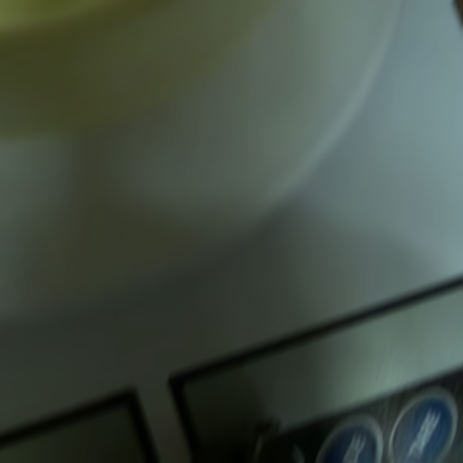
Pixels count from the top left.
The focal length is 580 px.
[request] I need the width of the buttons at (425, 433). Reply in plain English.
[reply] My estimate is 0.015 m.
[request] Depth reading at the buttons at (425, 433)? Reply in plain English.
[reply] About 0.101 m.
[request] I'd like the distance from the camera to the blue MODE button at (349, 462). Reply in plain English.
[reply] About 0.099 m from the camera.
